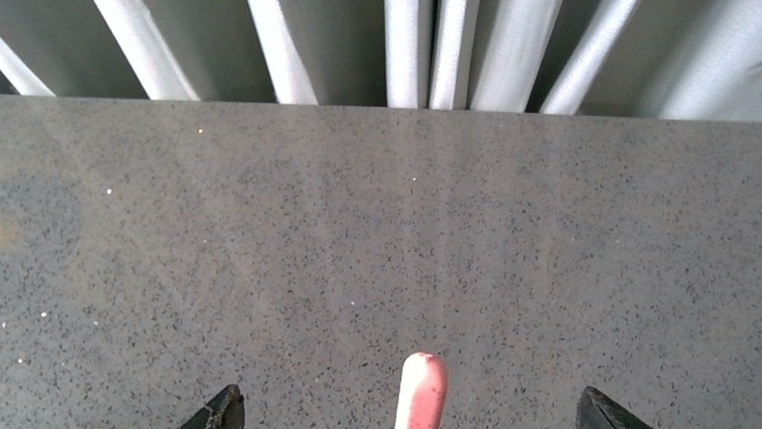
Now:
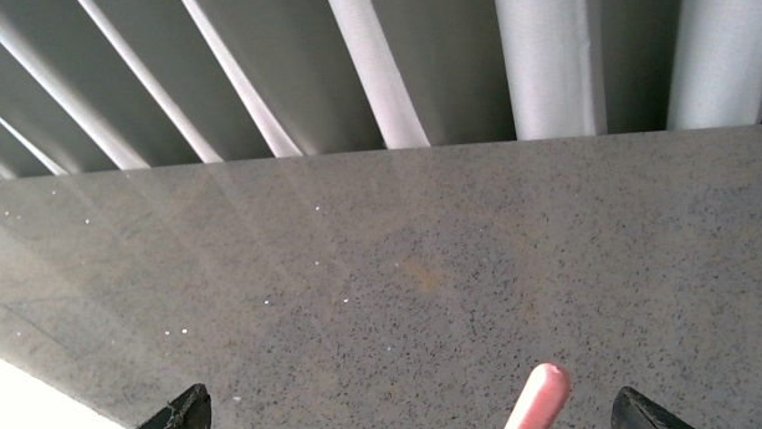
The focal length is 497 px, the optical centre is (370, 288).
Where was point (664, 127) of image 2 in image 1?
[272, 98]
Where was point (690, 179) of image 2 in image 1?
[253, 151]
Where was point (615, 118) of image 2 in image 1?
[217, 86]
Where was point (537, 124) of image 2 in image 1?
[148, 85]
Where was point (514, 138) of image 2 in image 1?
[145, 95]
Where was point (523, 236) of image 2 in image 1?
[102, 197]
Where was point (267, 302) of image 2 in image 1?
out of view
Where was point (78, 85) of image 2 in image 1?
out of view
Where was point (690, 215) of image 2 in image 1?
[239, 184]
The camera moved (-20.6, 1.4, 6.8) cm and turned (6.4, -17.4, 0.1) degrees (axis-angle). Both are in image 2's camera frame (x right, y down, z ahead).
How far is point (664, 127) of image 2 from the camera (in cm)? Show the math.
Match in image 1: (272, 98)
Lens distortion: small
Corrected for the turn = (272, 98) rotated by (-6.4, 17.4, -0.1) degrees = (425, 162)
Parallax in x = 425 - 664 = -239 px
Pixels from centre = 425 - 370 = 55 px
Depth = (focal length · move right - pixels from centre · move ahead) / parallax = (497 · (-20.6) - 55 · 6.8) / (-239) = (-10238.2 - 374) / (-239) = -10612.2 / (-239) = 44.4 cm
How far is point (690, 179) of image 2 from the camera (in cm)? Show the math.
Match in image 1: (253, 151)
Lens distortion: small
Corrected for the turn = (253, 151) rotated by (-6.4, 17.4, -0.1) degrees = (407, 212)
Parallax in x = 407 - 690 = -283 px
Pixels from centre = 407 - 370 = 37 px
Depth = (focal length · move right - pixels from centre · move ahead) / parallax = (497 · (-20.6) - 37 · 6.8) / (-283) = (-10238.2 - 251.6) / (-283) = -10489.8 / (-283) = 37.1 cm
